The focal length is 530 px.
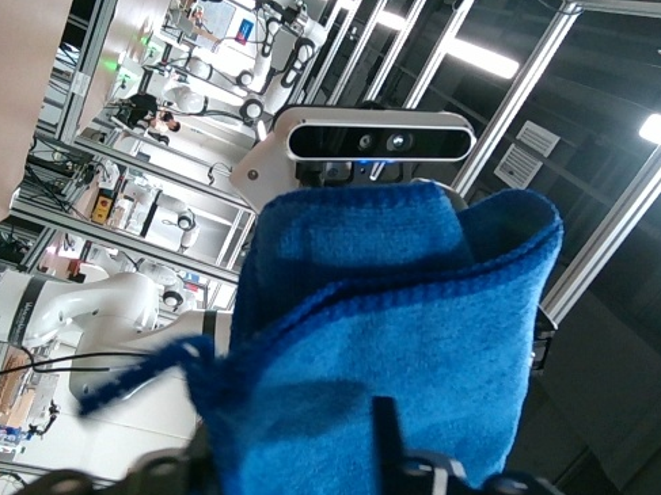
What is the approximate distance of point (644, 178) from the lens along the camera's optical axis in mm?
963

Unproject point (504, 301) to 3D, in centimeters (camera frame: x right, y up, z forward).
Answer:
(5.5, -1.7, 16.6)

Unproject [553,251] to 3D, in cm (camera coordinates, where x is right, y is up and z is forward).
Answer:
(7.6, -0.1, 17.7)

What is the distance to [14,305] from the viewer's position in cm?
83.7

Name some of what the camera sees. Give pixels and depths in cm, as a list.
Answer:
- towel [401,322]: 16.2 cm

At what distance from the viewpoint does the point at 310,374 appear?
165mm

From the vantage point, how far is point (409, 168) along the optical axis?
25.2 centimetres

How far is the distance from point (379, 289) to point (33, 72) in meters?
1.284

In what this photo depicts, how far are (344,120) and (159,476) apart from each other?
165 millimetres

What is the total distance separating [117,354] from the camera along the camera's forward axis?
0.839 metres

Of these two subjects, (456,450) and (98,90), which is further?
(98,90)

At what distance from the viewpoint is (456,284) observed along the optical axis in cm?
16.3

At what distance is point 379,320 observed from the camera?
0.528 feet

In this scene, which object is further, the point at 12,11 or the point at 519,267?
the point at 12,11

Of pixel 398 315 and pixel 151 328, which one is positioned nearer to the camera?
pixel 398 315

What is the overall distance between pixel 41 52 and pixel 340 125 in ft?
4.019

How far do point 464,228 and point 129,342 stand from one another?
80.1cm

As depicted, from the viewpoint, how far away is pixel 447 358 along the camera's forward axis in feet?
0.558
